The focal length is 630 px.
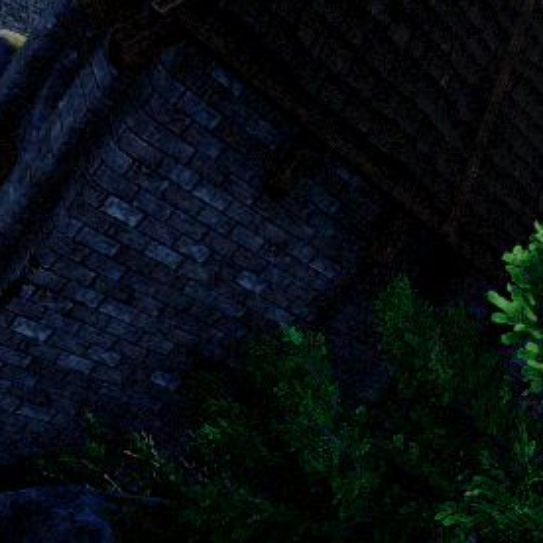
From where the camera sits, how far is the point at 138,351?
6559 mm

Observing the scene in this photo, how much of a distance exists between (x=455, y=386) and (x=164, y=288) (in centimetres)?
291

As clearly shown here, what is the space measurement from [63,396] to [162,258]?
75.1 inches

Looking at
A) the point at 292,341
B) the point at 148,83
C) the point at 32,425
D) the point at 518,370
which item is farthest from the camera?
the point at 518,370

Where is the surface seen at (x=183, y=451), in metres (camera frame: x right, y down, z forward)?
(-1.07, 2.20, 7.68)

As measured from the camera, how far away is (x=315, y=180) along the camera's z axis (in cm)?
606

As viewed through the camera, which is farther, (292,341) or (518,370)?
(518,370)

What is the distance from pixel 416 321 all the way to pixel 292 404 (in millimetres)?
1151

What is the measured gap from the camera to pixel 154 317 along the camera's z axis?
6.38m

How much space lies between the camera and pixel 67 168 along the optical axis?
19.1 feet

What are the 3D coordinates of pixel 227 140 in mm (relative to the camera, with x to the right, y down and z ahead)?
(-391, -1145, 5539)

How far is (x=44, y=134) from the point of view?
20.7 feet

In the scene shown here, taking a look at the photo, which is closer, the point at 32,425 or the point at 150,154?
the point at 150,154

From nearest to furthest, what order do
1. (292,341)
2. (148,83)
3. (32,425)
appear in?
1. (292,341)
2. (148,83)
3. (32,425)

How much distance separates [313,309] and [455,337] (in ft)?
5.55

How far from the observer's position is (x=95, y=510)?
13.9 feet

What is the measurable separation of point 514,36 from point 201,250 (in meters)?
4.03

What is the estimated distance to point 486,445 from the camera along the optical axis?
17.7ft

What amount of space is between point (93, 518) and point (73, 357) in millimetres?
2433

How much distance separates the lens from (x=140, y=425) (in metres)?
7.19

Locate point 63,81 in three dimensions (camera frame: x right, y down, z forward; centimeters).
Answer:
(-274, -250, 836)

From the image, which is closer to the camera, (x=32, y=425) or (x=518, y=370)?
(x=32, y=425)

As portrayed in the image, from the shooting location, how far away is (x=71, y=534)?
4194mm
